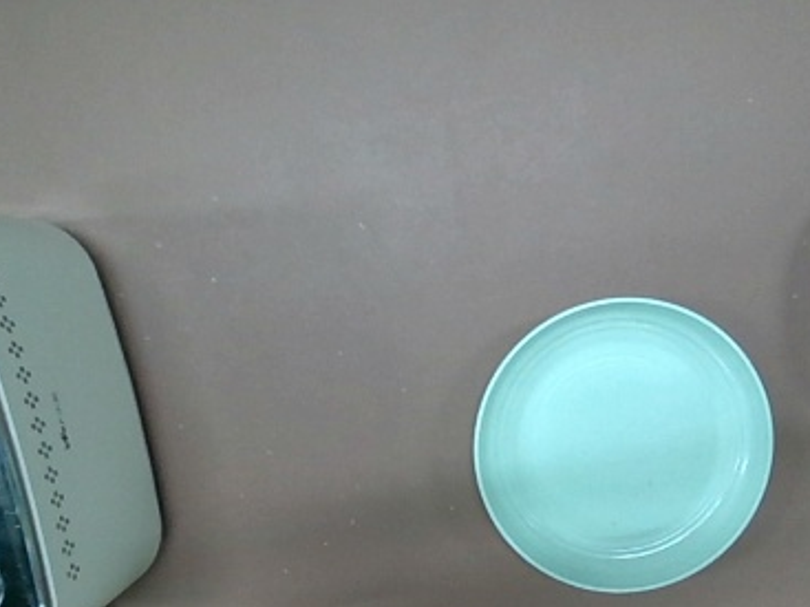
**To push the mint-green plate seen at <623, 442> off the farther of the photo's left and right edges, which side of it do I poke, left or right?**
right

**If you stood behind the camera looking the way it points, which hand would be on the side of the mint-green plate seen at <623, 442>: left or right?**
right

